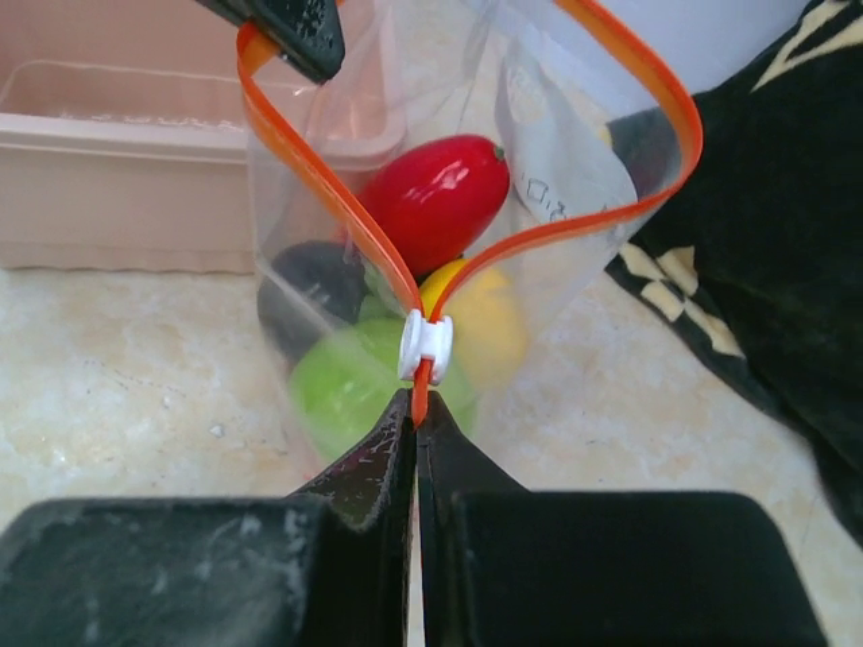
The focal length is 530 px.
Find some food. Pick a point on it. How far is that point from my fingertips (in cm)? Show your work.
Where the fingertips would meet: pixel (418, 399), depth ≈ 14.9 cm
Food: pixel (433, 198), depth ≈ 25.2 cm
Ahead = object depth − fingertip depth = 25.2 − 14.9 = 10.3 cm
Right of the fingertips ≈ 0.5 cm
Down from the fingertips ≈ -8.2 cm
Straight-line distance = √(ahead² + right² + down²) = √(10.3² + 0.5² + (-8.2)²) = 13.2 cm
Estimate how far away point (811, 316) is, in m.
0.37
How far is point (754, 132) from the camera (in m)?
0.38
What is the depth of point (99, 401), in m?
0.33
